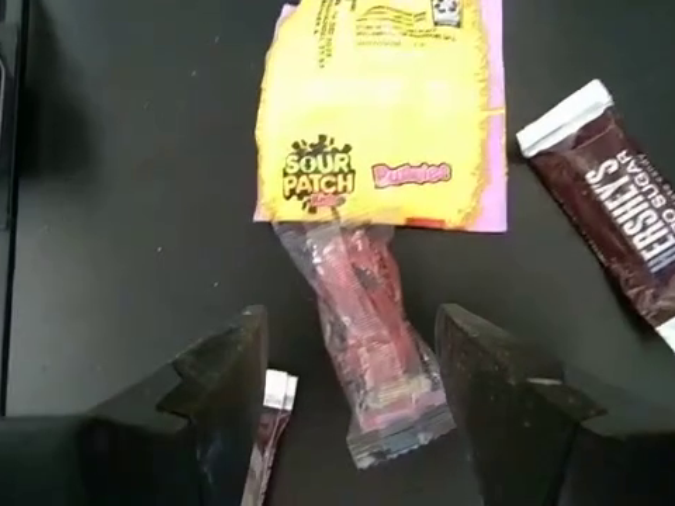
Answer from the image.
(1) If the dark brown bar were shoved straight toward the flat yellow packet at 374,120, which way would it slide in the camera's view, left or right?
Solution: left
(2) Suppose a tracker confused the two and placed the dark brown bar at the flat yellow packet at 374,120's location. In the image, is its error toward the right or left?
Solution: left
